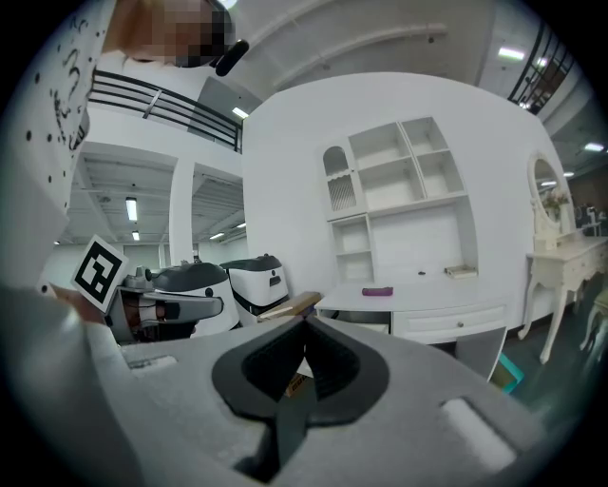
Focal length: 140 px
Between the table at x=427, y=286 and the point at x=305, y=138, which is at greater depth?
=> The point at x=305, y=138.
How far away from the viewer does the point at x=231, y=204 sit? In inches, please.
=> It's about 127.5in away.
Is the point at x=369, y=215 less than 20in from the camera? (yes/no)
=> No.
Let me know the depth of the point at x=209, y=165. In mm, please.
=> Looks like 1535mm.
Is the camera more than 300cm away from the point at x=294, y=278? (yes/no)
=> No.
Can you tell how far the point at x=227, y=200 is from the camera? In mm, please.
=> About 2935mm.
